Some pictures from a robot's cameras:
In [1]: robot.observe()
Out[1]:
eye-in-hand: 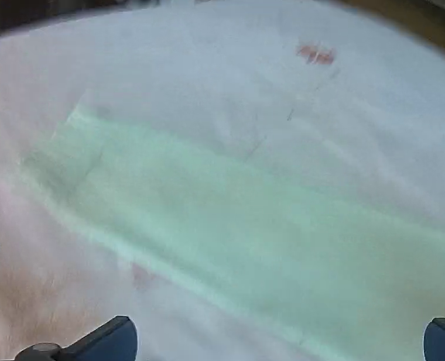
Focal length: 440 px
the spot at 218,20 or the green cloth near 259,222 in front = the green cloth near 259,222
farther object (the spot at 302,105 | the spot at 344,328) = the spot at 302,105
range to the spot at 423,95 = 353mm
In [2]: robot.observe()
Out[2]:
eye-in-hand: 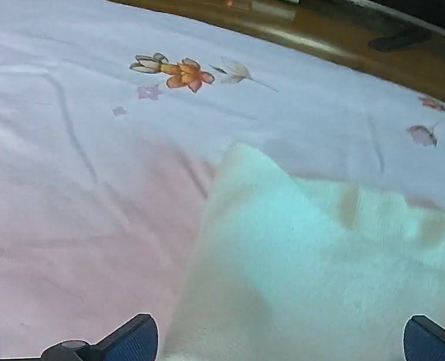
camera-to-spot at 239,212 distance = 210mm
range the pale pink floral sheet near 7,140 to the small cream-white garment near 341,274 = 228mm
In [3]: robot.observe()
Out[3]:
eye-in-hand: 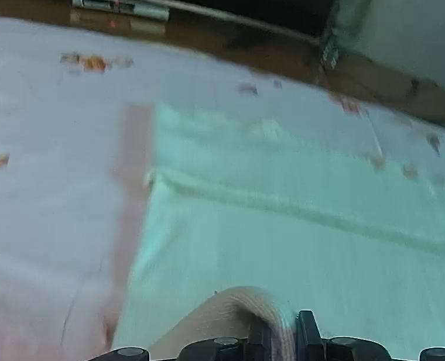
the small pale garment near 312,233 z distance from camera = 365mm
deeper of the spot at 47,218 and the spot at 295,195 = the spot at 295,195
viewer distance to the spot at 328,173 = 460mm
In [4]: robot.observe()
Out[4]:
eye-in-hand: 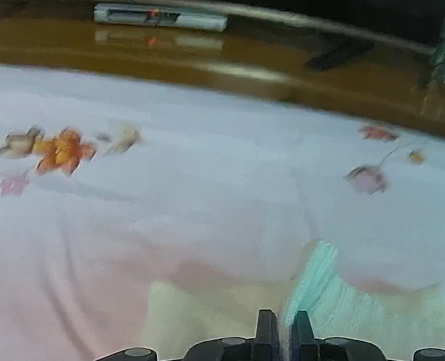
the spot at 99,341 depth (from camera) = 178mm
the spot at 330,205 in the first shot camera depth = 230mm
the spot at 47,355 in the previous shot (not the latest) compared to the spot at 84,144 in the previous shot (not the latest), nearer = the spot at 47,355 in the previous shot (not the latest)
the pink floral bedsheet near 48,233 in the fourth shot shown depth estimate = 229mm
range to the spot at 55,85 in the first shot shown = 279mm
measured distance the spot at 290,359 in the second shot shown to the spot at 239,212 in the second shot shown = 74mm
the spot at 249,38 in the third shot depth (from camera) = 1159mm
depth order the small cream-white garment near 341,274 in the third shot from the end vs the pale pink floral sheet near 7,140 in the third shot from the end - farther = the pale pink floral sheet
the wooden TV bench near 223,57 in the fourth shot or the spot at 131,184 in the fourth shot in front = the spot at 131,184 in the fourth shot
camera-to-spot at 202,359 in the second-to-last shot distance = 92mm
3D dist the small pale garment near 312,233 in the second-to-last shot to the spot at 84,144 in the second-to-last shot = 226mm
